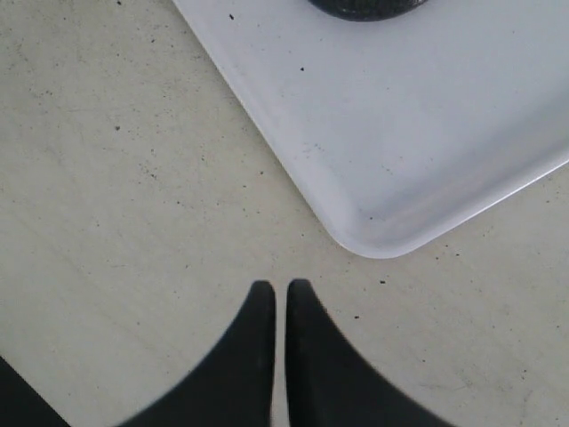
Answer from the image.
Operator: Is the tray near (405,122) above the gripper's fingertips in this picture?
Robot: Yes.
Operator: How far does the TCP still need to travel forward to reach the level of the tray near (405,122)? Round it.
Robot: Looks like 12 cm.
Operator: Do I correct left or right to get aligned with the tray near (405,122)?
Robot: Going by the photo, right.
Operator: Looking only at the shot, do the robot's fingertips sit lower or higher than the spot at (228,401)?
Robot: The robot's fingertips are higher in the shot.
